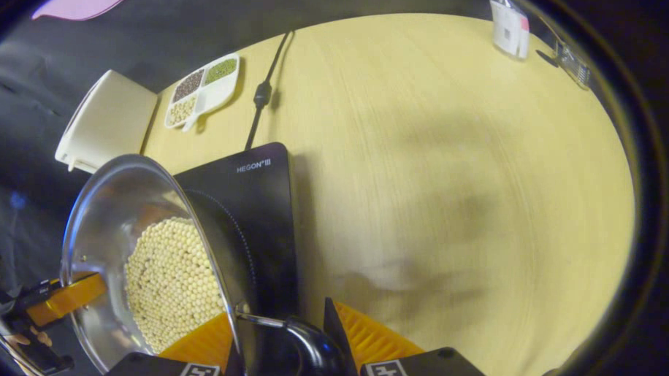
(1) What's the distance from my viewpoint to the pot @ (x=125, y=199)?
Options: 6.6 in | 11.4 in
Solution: 6.6 in
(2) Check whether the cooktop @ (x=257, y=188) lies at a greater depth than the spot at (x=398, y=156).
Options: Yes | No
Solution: No
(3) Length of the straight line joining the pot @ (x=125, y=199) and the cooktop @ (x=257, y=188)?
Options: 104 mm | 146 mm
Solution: 146 mm
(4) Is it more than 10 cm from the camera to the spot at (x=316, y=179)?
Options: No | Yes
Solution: Yes
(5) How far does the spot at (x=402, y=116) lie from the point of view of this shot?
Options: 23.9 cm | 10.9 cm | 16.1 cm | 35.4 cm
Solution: 23.9 cm
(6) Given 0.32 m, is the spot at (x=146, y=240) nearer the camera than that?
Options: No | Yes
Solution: Yes
